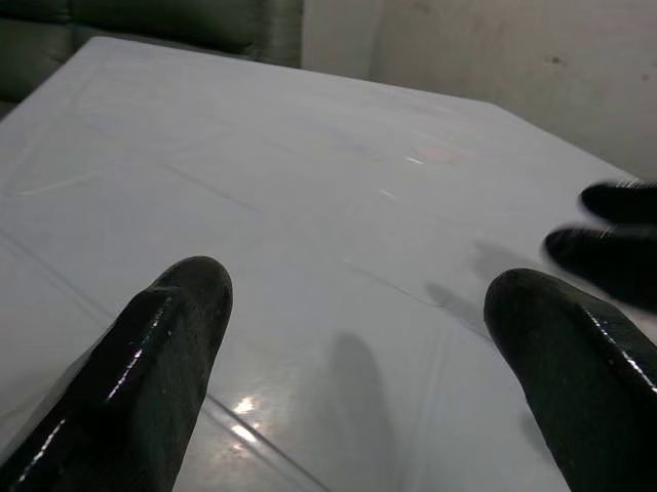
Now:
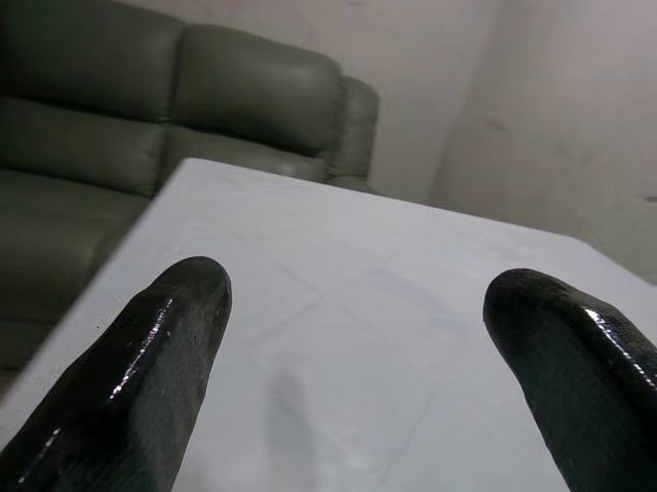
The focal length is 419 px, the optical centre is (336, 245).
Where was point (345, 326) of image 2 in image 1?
[257, 143]
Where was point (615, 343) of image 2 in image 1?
on the gripper
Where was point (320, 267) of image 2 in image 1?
[236, 110]
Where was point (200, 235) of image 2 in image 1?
[112, 87]
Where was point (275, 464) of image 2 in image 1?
[187, 207]
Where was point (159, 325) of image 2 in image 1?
on the gripper
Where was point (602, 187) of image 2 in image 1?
[517, 55]
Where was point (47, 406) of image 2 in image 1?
on the gripper
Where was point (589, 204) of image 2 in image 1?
[507, 74]
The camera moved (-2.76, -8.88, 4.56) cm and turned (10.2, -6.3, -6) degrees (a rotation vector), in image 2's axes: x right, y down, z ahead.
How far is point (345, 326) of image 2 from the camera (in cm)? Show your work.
Match in image 1: (257, 143)
Lens distortion: small
Corrected for the turn = (257, 143) rotated by (-10.2, 6.3, 6) degrees = (312, 215)
Shift in y = 215 - 326 = -111 px
Pixels from centre = 215 - 245 = -30 px
Depth = (focal length * move down - pixels from centre * move ahead) / shift = (419 * (-8.88) - (-30) * 4.56) / (-111) = (-3720.72 - (-136.8)) / (-111) = -3583.92 / (-111) = 32.3 cm
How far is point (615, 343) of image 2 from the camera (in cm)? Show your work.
Match in image 1: it moves with the camera, so can't triangulate
Estimated depth ≈ 6.6 cm
